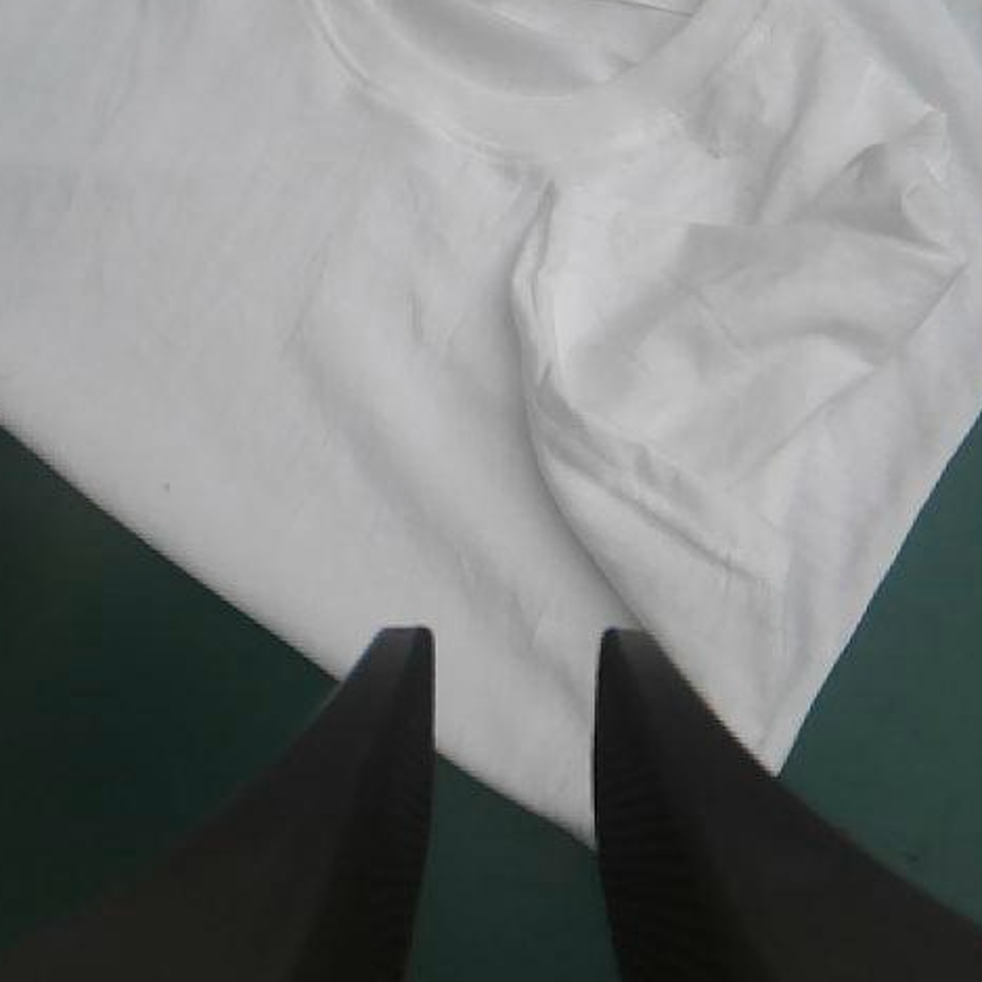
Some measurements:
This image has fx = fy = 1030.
**Determine the vertical component, in the gripper camera image, of the neckline at (627, 107)'s offset from the gripper's pointing line.
A) up by 51 millimetres
B) down by 51 millimetres**
A) up by 51 millimetres

**What's the camera depth reading for the neckline at (627, 107)?
A) 352 millimetres
B) 207 millimetres
C) 122 millimetres**
A) 352 millimetres

**How far forward must the end effector still travel before its fingertips draw level with the white T-shirt at (530, 313)?
A) 462 millimetres
B) 226 millimetres**
B) 226 millimetres

